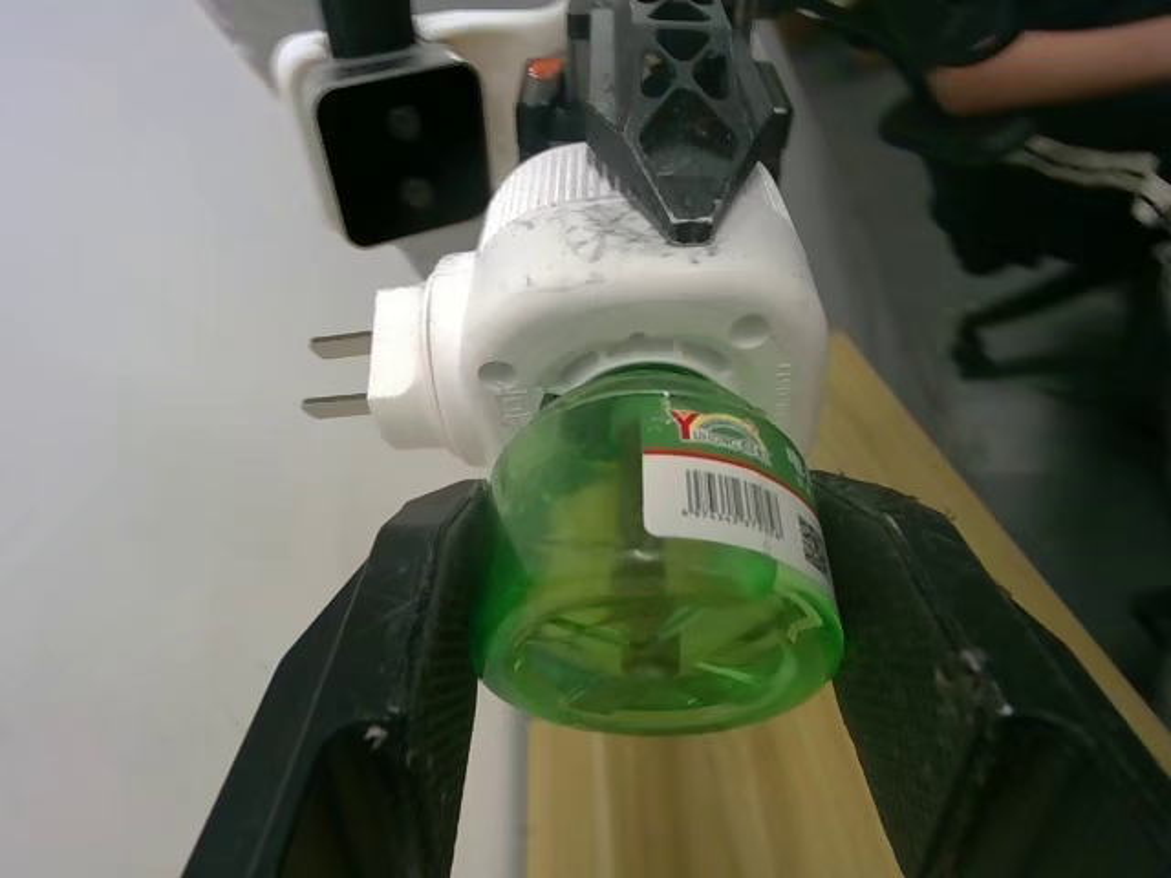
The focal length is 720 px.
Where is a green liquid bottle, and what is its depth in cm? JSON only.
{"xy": [655, 599], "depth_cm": 6.9}
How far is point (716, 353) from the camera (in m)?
0.10
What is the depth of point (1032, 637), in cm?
6.4
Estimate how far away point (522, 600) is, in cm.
7.3
